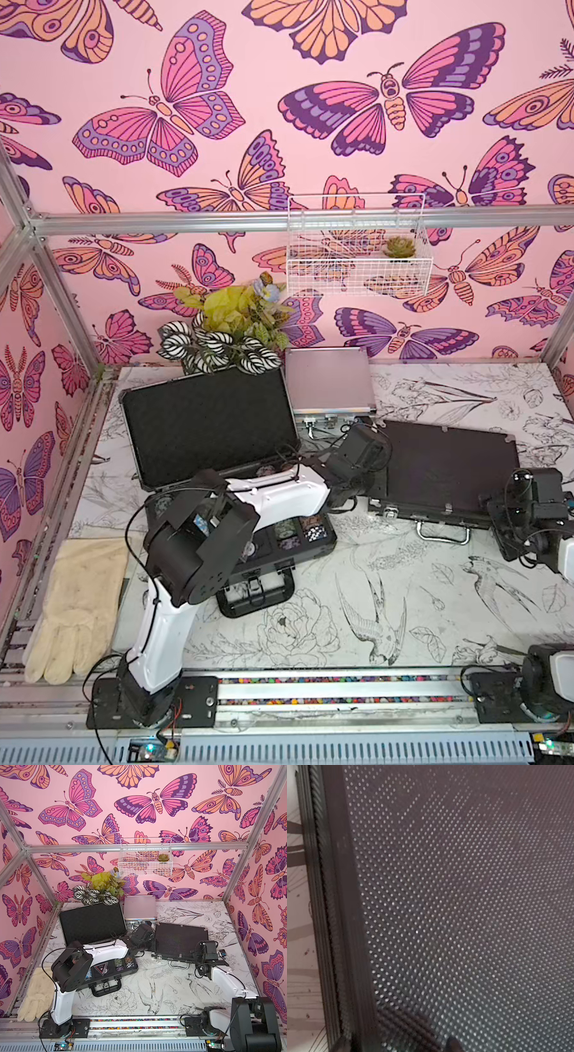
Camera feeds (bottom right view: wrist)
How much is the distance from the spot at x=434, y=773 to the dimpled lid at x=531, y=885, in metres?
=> 0.065
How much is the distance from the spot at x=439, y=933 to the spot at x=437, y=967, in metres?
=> 0.012
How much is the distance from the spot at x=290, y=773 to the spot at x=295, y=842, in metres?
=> 0.038
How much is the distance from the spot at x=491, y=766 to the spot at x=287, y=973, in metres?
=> 0.135
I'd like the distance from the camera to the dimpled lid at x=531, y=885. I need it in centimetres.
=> 13.8
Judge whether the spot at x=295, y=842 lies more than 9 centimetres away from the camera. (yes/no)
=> yes
